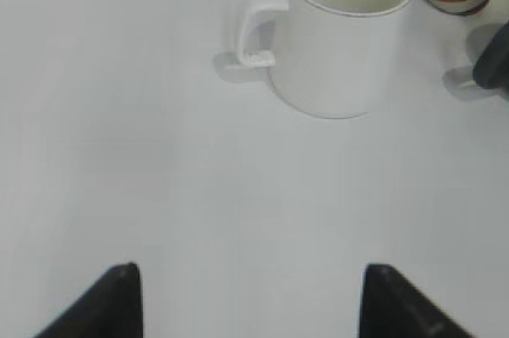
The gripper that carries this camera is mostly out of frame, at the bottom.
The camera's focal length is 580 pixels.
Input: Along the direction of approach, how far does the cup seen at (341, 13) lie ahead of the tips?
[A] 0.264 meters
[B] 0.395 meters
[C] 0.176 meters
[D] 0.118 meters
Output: A
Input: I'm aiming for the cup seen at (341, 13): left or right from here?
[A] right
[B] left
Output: A
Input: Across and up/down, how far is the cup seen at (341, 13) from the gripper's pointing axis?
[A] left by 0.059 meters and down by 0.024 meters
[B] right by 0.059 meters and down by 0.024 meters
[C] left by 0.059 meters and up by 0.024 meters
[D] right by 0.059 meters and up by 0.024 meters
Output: D
